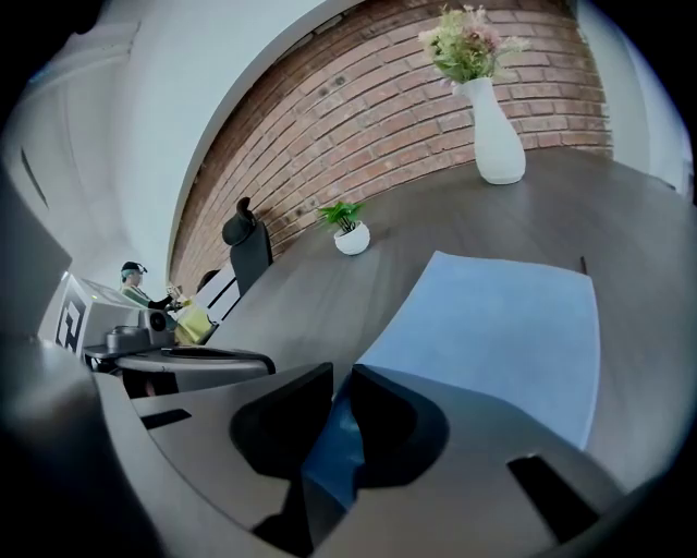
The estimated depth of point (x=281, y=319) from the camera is 10 inches.
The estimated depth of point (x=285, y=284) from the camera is 14 inches.
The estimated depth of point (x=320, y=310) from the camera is 9 inches.
